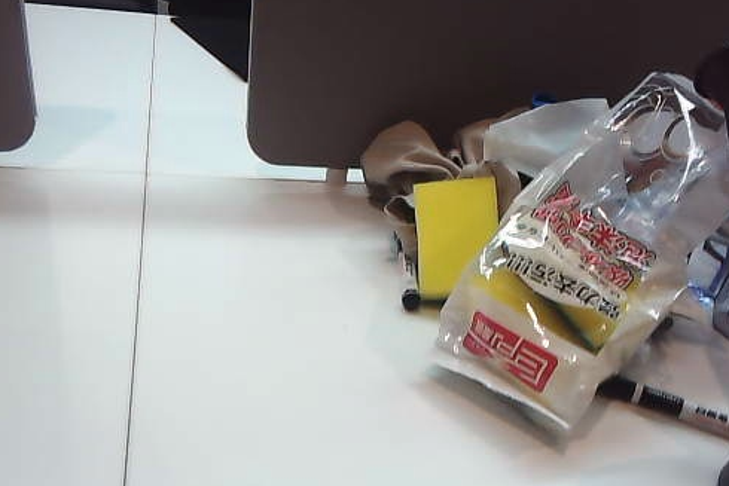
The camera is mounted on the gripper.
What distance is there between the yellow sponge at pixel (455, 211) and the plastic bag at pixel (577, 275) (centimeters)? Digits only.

14.4

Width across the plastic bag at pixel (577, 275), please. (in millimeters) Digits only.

130

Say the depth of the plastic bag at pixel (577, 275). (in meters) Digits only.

0.455

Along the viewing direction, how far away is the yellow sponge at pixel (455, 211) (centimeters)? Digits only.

57.0

